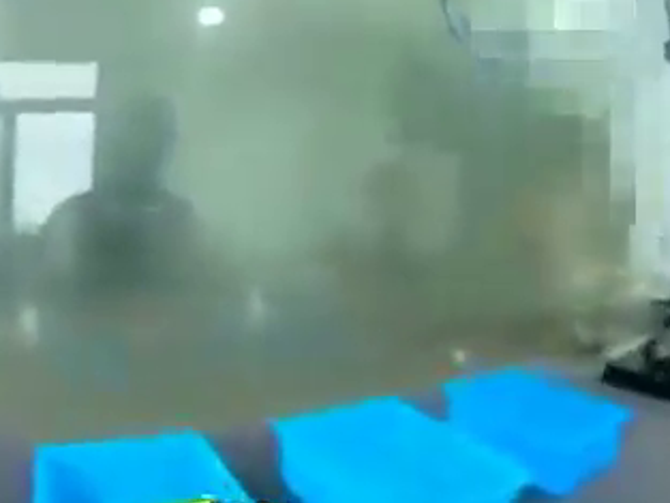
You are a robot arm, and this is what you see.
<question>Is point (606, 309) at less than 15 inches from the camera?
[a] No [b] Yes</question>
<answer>[a]</answer>
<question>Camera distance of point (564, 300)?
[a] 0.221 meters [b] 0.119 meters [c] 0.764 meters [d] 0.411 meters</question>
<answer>[c]</answer>
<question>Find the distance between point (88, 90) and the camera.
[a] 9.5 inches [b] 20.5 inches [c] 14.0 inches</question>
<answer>[c]</answer>
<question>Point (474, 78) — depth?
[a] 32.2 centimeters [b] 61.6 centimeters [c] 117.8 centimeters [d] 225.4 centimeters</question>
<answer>[b]</answer>
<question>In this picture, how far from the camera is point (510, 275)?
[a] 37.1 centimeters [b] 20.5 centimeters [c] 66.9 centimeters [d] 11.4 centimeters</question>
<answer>[c]</answer>
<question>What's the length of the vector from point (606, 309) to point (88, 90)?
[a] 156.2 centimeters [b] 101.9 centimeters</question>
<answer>[b]</answer>
